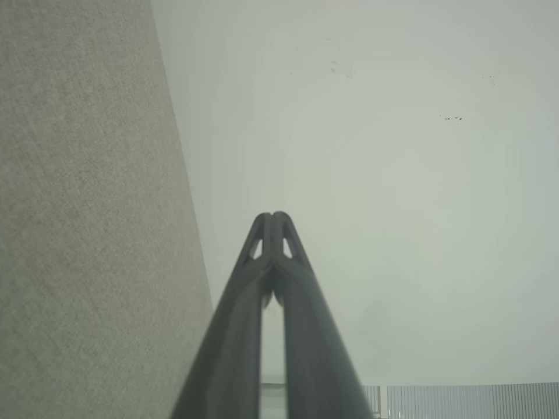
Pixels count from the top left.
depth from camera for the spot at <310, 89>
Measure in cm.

54.0 centimetres

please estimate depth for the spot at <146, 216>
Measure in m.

0.282 metres

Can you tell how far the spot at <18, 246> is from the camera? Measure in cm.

14.9 centimetres

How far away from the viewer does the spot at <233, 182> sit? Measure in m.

0.664 metres

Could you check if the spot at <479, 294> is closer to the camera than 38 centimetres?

no

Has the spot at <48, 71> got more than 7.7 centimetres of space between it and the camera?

yes

